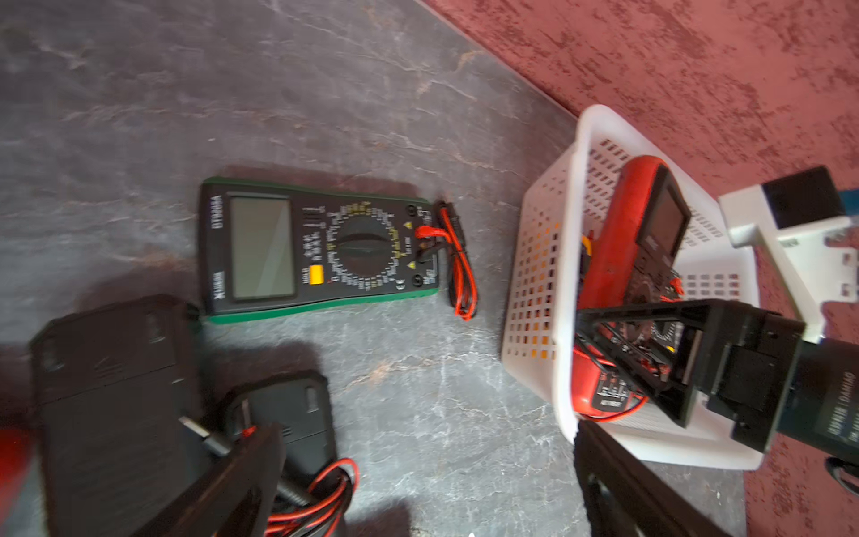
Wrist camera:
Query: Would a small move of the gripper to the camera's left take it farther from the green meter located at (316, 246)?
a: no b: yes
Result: a
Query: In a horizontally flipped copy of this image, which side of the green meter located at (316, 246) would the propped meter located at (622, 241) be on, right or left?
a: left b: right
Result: a
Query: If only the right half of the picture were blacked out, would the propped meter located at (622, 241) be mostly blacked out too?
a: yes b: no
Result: a
